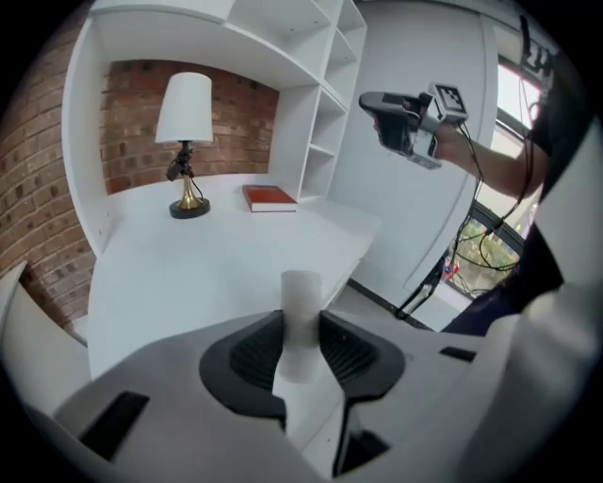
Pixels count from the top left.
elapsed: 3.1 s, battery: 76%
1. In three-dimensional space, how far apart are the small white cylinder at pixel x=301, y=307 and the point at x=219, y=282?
about 17.7 cm
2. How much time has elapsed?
3.1 seconds
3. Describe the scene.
A gripper with black fingers is in front of a white desk with shelves, set against a brick wall. A table lamp and a reddish-brown book sit on the desk. On the right, a person's arm holds up a handheld device with a black-and-white marker on it, near a window.
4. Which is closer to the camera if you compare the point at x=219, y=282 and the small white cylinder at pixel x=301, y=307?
the small white cylinder at pixel x=301, y=307
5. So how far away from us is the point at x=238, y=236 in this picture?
about 33.3 cm
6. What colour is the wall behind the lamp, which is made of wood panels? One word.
Brick
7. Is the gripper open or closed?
The gripper is partly closed, with its jaws around a pale cylinder.
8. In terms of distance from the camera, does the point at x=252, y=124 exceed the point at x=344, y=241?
yes
